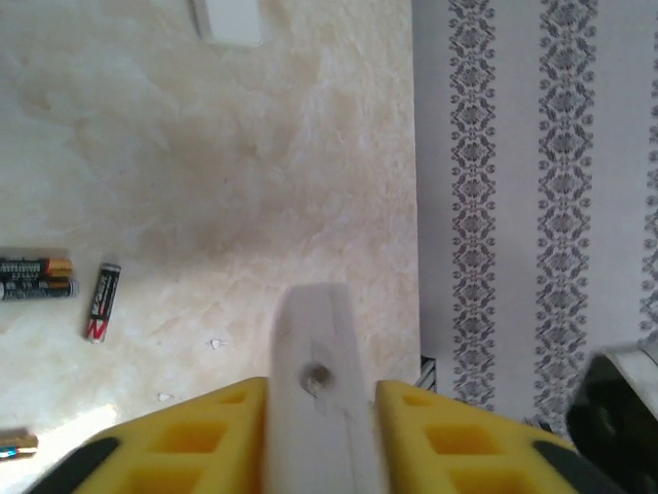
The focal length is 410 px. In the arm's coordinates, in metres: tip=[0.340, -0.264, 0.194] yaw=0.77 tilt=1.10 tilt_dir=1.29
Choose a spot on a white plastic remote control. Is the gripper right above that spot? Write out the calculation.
White plastic remote control: at (314, 350)
Spot straight below the gripper: left of the image
Gap right in the image ~ -0.014 m (as if seen from straight overhead; perspective puts the point's pixel right of the landing spot)
Gap up in the image ~ 0.015 m
Image right, in the arm's axes = (cos(yaw), sin(yaw)) = (cos(0.77), sin(0.77)) = (0.718, 0.696)
Image up, in the arm's axes = (-sin(yaw), cos(yaw)) = (-0.696, 0.718)
Move = gap right * image right + gap up * image up = -0.014 * (0.718, 0.696) + 0.015 * (-0.696, 0.718) = (-0.020, 0.001) m
New position = tip + move = (0.340, -0.264) + (-0.020, 0.001) = (0.320, -0.263) m
Length of the move = sqrt((-0.020)**2 + 0.001**2) = 0.02002 m
Lined up (within 0.02 m)? 0.02002 >= 0.02, so no
